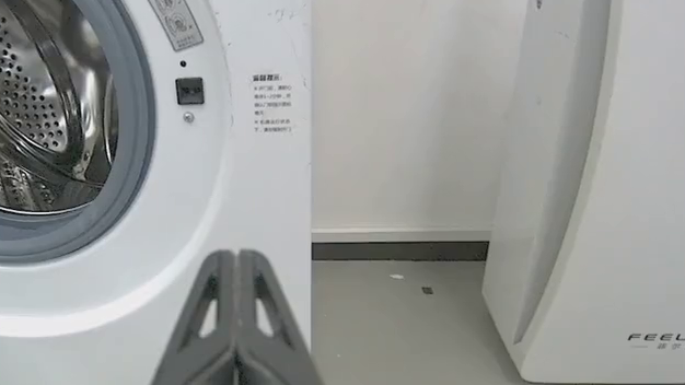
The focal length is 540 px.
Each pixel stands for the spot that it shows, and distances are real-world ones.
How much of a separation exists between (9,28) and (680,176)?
0.88m

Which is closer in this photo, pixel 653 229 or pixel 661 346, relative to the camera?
pixel 653 229

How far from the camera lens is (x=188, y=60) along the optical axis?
1.382 feet

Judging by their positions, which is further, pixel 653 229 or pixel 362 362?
pixel 362 362

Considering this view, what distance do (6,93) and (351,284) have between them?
0.69m

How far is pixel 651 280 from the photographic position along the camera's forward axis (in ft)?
2.31

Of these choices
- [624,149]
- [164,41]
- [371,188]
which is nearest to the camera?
[164,41]

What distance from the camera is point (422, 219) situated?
1.05m

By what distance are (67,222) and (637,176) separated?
59.3cm

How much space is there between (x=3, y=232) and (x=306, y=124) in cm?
33.4

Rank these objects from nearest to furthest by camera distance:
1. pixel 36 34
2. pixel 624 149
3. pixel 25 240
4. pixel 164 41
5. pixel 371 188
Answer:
pixel 164 41, pixel 25 240, pixel 624 149, pixel 36 34, pixel 371 188

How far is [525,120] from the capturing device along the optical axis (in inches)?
30.25

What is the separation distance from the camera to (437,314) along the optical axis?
946 mm

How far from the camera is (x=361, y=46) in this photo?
3.007 feet

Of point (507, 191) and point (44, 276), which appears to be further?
point (507, 191)

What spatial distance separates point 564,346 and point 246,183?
0.52 m

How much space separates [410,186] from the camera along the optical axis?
1021 mm

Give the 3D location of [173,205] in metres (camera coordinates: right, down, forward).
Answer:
(-0.153, 0.010, 0.474)

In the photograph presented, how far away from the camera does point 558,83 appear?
2.197 feet

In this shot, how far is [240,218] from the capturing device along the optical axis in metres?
0.46

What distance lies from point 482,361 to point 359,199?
34.8cm

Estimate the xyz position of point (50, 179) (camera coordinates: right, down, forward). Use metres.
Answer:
(-0.482, -0.025, 0.825)

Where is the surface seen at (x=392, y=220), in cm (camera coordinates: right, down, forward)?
(8.9, 5.3, 104.8)
